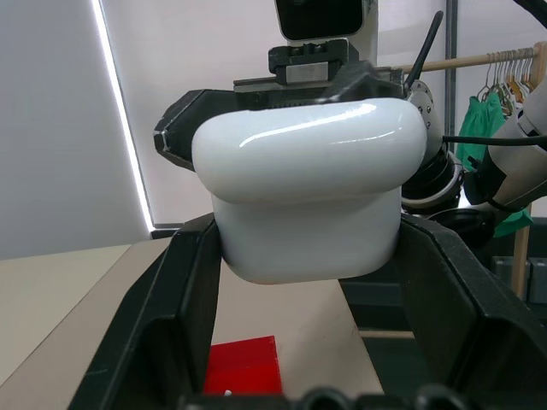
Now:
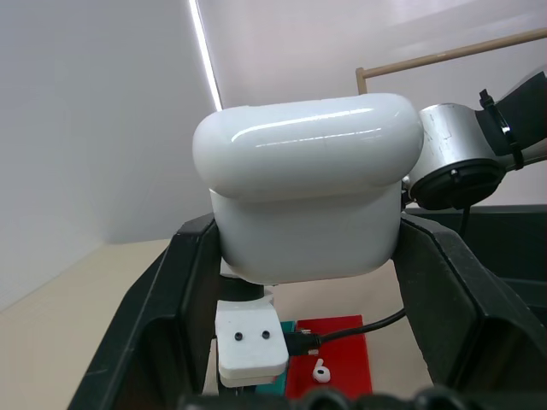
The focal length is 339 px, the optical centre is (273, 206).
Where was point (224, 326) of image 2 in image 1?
hidden
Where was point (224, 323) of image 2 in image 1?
hidden
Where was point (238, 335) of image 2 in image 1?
hidden
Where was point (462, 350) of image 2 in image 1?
on the gripper
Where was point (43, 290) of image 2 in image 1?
out of view
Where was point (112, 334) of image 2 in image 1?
on the gripper
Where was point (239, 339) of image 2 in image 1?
hidden
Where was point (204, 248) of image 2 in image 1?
on the gripper
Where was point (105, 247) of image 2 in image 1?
out of view
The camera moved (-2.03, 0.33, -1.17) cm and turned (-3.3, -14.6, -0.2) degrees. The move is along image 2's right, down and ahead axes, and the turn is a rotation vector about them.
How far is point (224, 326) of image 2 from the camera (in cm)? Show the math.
In image 1: hidden, so can't triangulate
Estimated depth ≈ 22.3 cm
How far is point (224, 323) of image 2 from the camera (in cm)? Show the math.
In image 1: hidden, so can't triangulate
Estimated depth ≈ 22.6 cm
